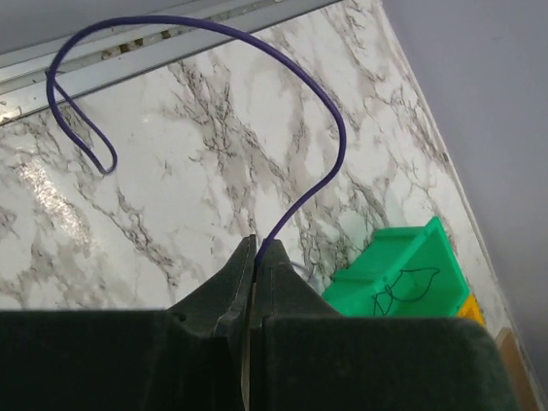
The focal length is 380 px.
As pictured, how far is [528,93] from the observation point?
20.29 inches

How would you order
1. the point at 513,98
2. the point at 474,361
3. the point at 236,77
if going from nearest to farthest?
the point at 474,361 → the point at 236,77 → the point at 513,98

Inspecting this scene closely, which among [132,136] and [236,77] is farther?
[236,77]

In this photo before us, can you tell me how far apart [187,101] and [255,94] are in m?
0.082

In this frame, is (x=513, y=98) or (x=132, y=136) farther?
(x=513, y=98)

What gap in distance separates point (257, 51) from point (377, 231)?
27.5cm

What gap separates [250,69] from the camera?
42.0 cm

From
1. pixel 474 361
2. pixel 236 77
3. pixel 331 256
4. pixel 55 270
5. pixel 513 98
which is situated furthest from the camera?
pixel 513 98

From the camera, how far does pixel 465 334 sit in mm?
32

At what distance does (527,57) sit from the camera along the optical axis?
0.494m

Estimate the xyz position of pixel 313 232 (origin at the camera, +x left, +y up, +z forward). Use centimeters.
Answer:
(-4.7, -3.2, 45.0)

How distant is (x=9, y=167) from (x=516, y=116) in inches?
24.26

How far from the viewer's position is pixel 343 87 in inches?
19.80

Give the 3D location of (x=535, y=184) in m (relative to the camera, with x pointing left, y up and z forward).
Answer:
(-0.401, 0.033, 0.571)

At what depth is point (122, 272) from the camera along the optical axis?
0.327 m

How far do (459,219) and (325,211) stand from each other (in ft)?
0.995

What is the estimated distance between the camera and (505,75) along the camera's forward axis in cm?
52.3

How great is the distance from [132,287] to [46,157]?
0.126m

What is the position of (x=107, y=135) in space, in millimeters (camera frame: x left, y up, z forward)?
(144, 61, 329)

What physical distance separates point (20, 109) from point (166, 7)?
0.181 meters

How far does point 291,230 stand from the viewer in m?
0.433

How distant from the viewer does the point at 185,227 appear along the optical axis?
36.2 cm
